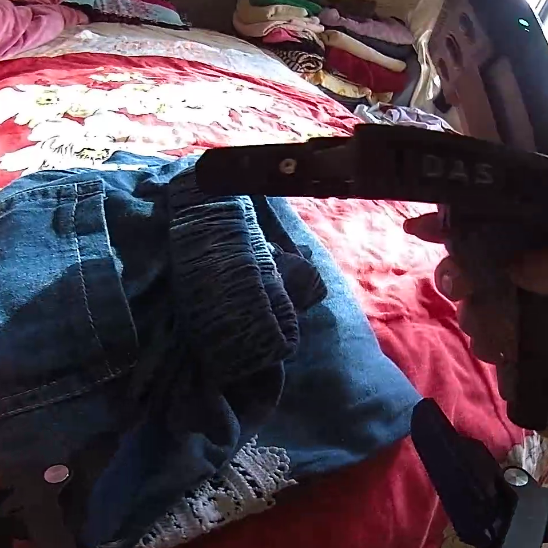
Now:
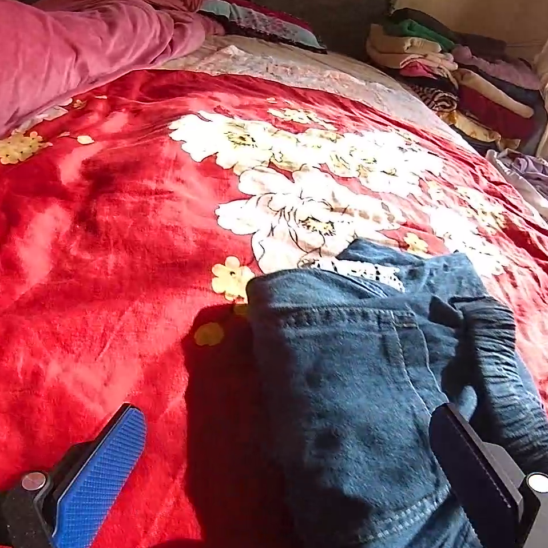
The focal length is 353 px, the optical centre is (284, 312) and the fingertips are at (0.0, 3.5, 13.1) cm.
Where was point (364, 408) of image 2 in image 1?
[12, 276]
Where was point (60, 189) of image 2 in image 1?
out of view
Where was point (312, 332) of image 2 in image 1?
out of view
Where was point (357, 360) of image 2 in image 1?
[23, 234]
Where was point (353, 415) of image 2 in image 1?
out of view
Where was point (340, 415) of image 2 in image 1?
out of view
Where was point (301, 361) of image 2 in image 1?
out of view
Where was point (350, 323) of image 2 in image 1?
[29, 202]
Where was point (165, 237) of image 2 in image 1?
out of view
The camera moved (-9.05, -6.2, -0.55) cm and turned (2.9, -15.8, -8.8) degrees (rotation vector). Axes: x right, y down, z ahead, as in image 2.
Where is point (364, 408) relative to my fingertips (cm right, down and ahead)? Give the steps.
Same point in image 1: (12, 276)
Lens distortion: too large to triangulate
Estimated depth ≈ 13.7 cm
Right of the camera ≈ 3.2 cm
Down from the camera ≈ 3.9 cm
Offset = (right, down, depth) − fingertips = (3.2, 3.9, 13.7) − (0.0, 3.5, 13.1) = (3.2, 0.4, 0.6) cm
Is that point where the fingertips would close? maybe
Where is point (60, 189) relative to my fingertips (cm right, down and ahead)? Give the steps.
Same point in image 1: out of view, so can't triangulate
Estimated depth ≈ 22.1 cm
Right of the camera ≈ -17.4 cm
Down from the camera ≈ -9.6 cm
Offset = (right, down, depth) − fingertips = (-17.4, -9.6, 22.1) − (0.0, 3.5, 13.1) = (-17.4, -13.1, 9.0) cm
Is that point where the fingertips would close? no
